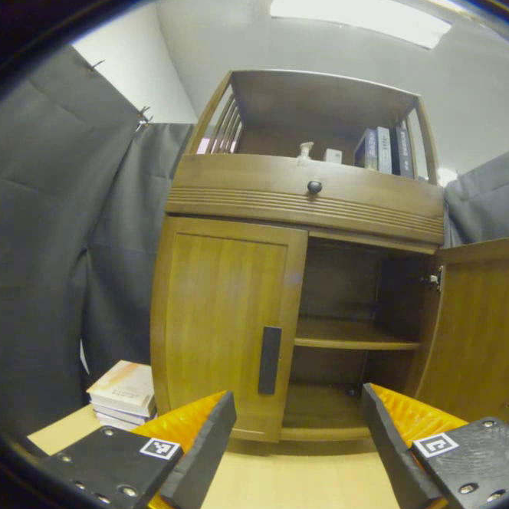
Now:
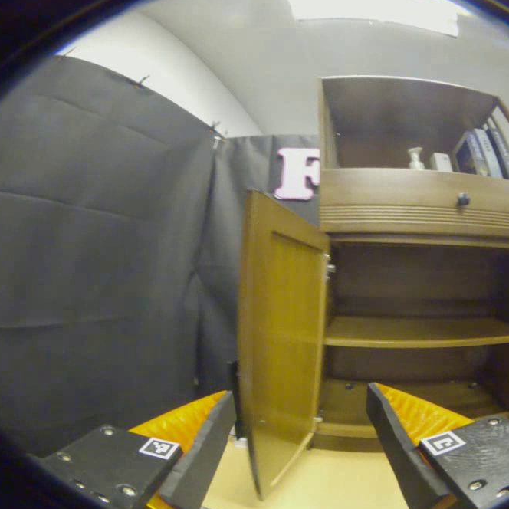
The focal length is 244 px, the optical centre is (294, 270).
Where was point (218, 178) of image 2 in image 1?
[128, 161]
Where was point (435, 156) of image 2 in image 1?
[328, 152]
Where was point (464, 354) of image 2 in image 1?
[341, 357]
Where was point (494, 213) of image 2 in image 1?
[356, 205]
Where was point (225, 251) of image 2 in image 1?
[117, 233]
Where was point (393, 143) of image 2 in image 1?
[297, 138]
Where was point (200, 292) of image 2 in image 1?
[90, 271]
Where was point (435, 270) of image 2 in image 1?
[310, 268]
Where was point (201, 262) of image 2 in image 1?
[95, 242]
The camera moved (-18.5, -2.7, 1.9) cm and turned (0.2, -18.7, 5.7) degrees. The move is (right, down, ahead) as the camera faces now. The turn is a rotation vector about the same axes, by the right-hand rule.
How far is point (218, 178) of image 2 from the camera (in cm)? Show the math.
Same point in image 1: (128, 161)
Lens distortion: too large to triangulate
Estimated depth ≈ 121.8 cm
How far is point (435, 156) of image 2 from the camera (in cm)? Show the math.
Same point in image 1: (328, 152)
Lens distortion: too large to triangulate
Estimated depth ≈ 66.9 cm
